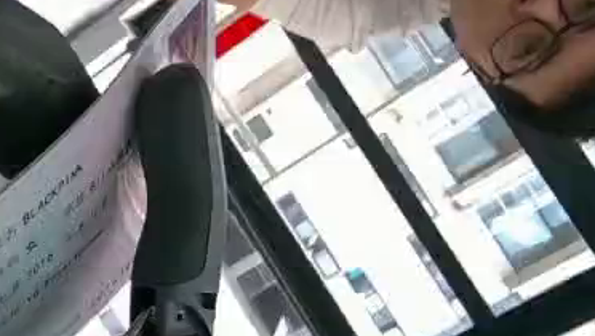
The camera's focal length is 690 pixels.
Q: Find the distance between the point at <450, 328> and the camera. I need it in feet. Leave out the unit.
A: 11.7
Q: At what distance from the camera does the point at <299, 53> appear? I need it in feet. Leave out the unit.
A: 11.9
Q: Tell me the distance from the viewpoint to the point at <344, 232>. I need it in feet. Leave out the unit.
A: 12.1
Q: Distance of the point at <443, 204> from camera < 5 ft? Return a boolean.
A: False
